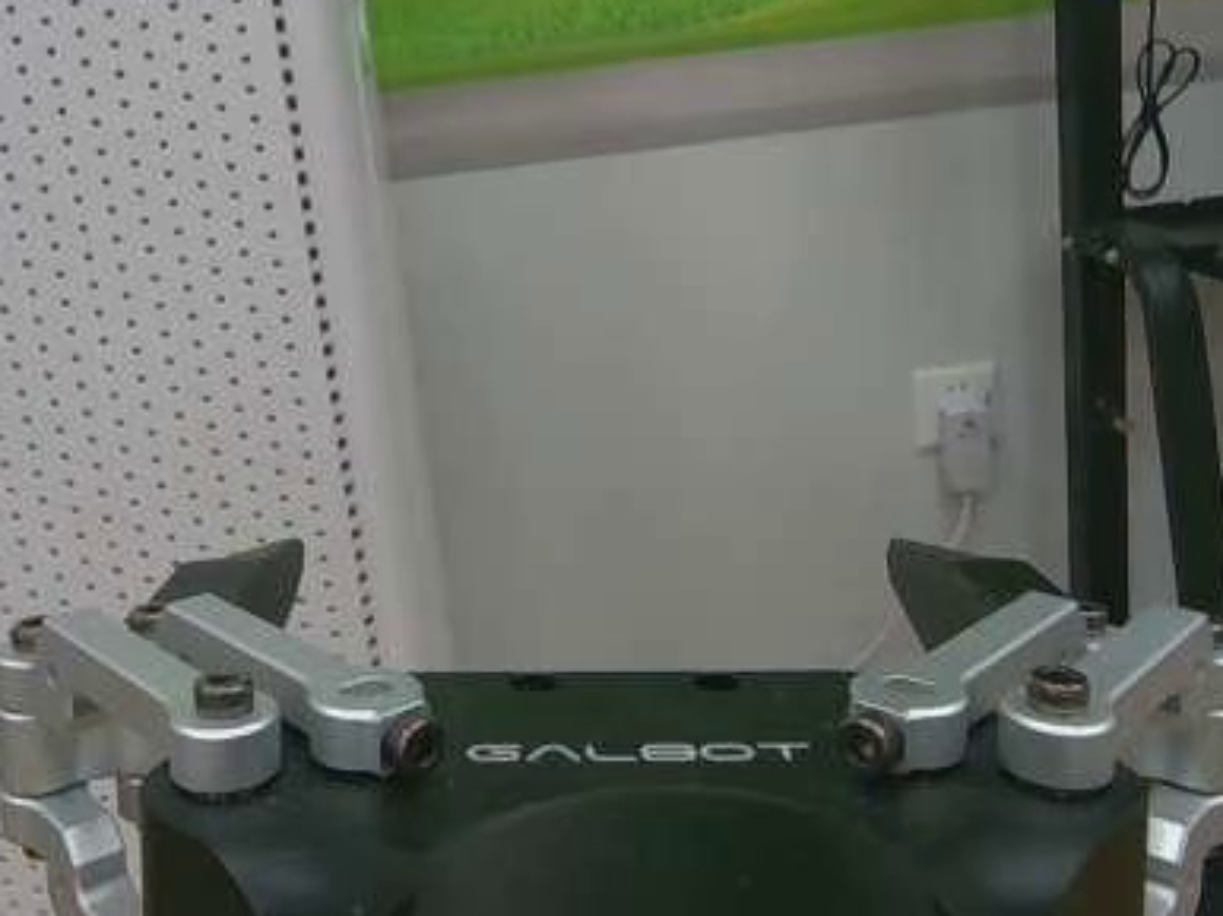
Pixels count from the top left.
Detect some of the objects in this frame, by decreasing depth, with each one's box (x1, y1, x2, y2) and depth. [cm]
white wall socket: [912, 361, 998, 450]; 127.5 cm
white power plug: [935, 390, 998, 498]; 126.6 cm

